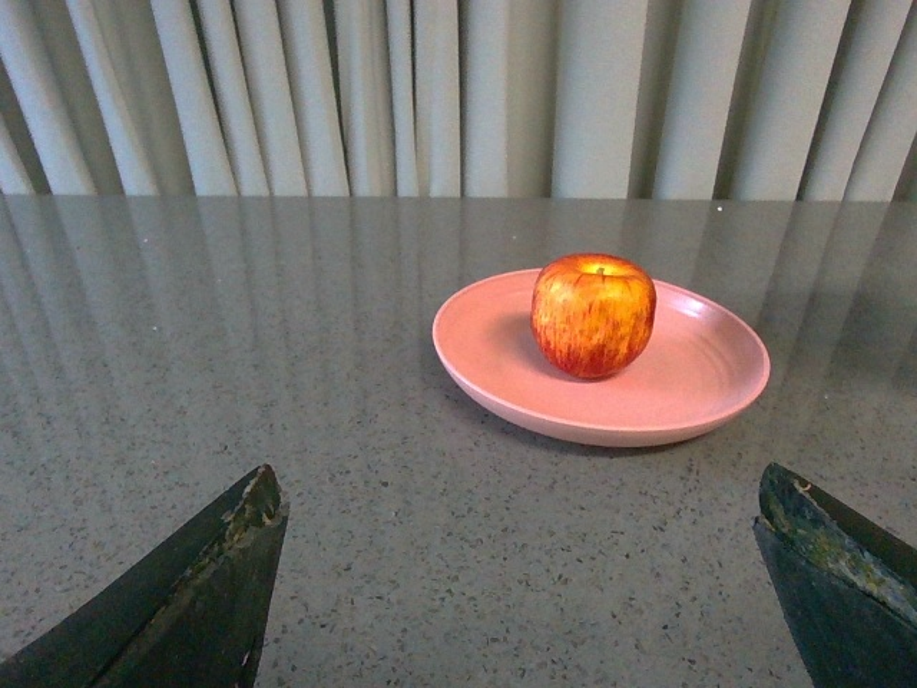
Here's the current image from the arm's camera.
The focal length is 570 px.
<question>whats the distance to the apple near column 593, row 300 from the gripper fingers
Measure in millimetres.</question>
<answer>216</answer>
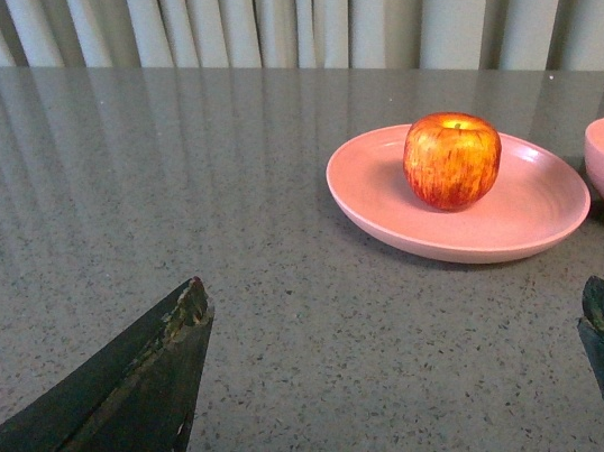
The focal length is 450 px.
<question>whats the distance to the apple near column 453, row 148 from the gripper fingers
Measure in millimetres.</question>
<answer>216</answer>
